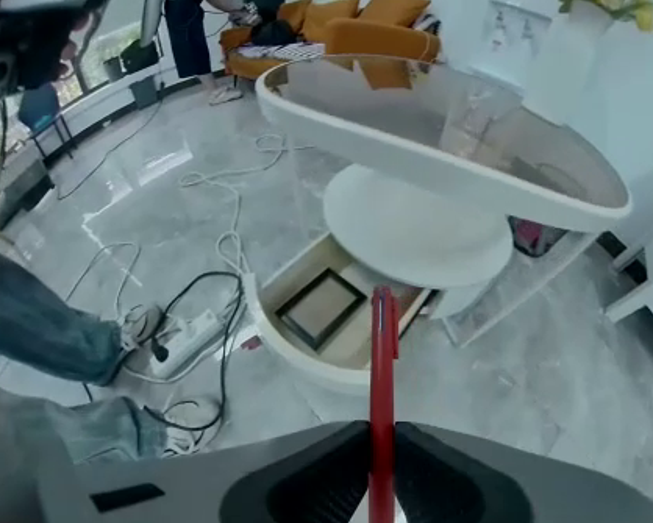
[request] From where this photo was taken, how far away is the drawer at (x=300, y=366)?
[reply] 12.7 inches.
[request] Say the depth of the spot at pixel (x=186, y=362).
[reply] 19.7 inches.
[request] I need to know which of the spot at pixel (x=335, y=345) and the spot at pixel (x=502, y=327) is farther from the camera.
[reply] The spot at pixel (x=502, y=327).
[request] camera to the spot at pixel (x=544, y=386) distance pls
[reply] 15.0 inches.
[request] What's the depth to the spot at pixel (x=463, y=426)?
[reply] 14.3 inches.
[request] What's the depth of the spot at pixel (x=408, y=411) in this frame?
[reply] 15.9 inches.
